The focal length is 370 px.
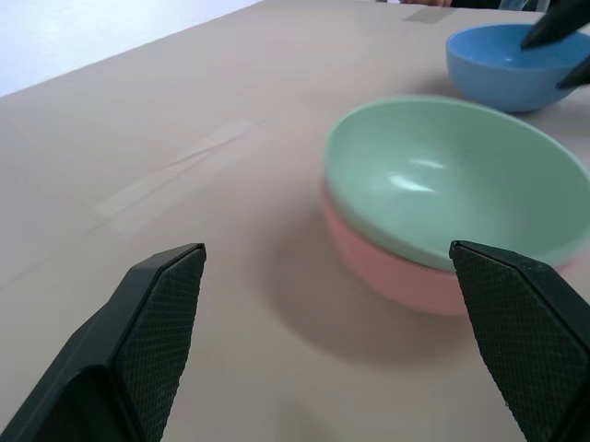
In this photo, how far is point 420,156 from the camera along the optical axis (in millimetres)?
252

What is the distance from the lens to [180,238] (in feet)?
0.89

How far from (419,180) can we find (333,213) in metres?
0.10

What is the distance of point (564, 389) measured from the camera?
0.198ft

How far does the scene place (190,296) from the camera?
8.8 centimetres

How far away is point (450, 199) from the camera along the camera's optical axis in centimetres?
24.7

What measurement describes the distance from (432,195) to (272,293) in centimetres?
12.9

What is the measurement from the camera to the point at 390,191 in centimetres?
25.4

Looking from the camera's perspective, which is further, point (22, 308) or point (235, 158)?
point (235, 158)

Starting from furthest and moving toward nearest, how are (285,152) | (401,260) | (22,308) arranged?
1. (285,152)
2. (22,308)
3. (401,260)

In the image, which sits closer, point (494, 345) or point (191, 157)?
point (494, 345)

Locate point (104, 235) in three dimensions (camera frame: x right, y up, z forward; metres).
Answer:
(-0.148, -0.010, 0.281)

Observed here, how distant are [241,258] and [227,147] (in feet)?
0.51

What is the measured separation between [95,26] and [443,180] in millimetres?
610

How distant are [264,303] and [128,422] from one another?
0.520 feet

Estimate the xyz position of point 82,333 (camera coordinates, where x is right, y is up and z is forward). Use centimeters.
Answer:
(-3.6, -1.9, 6.1)

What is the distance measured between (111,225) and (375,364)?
22.8 centimetres

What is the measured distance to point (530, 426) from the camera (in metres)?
0.07

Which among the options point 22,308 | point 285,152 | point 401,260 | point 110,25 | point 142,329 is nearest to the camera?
point 142,329

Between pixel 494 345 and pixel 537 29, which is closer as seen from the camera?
pixel 494 345

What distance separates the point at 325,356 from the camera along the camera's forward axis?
0.19m

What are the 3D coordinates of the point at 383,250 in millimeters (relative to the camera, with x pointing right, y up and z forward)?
(41, -13, 166)

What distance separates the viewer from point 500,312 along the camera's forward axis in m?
0.08
